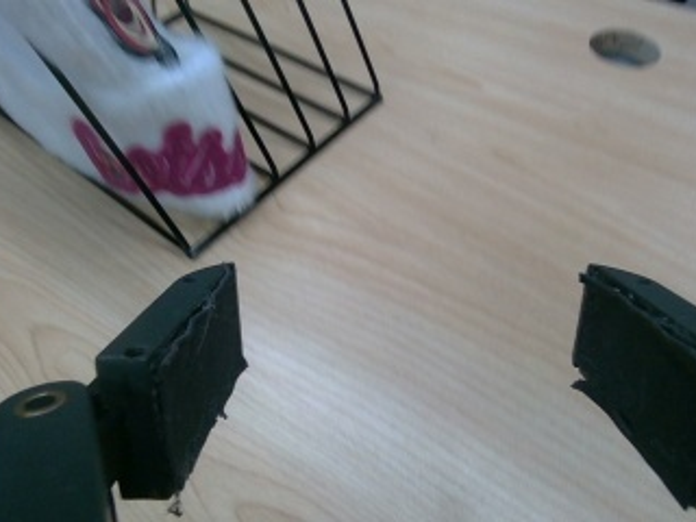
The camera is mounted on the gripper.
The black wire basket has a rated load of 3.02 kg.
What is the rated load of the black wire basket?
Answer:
3.02 kg
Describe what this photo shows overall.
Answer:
A light wood-grain surface is seen from above, with two dark gripper jaws coming in from the lower left and the right. At the upper left is a black wire frame or basket with a soft-looking white item that has magenta markings. A round hole or disc can be seen in the surface near the upper right.
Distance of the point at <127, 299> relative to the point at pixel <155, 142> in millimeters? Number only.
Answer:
74
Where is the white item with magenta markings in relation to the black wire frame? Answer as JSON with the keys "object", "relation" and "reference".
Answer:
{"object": "white item with magenta markings", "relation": "in", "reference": "black wire frame"}
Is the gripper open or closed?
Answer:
It is open.
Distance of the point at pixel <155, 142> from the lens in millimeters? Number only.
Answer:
209
